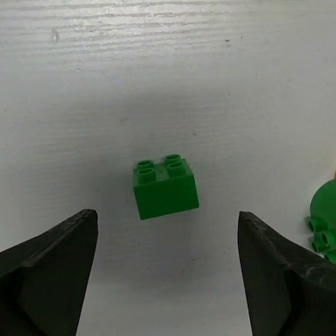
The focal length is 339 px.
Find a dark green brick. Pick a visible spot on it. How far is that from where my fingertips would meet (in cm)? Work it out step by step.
Where the fingertips would meet: pixel (166, 217), depth ≈ 14.9 cm
Dark green brick: pixel (165, 187), depth ≈ 17.2 cm
Forward = object depth − fingertip depth = 17.2 − 14.9 = 2.3 cm
Right of the fingertips ≈ -0.1 cm
Down from the fingertips ≈ -1.3 cm
Total distance = √(forward² + right² + down²) = √(2.3² + (-0.1)² + (-1.3)²) = 2.6 cm
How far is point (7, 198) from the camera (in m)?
0.195
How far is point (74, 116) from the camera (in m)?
0.185
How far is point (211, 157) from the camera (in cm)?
20.2
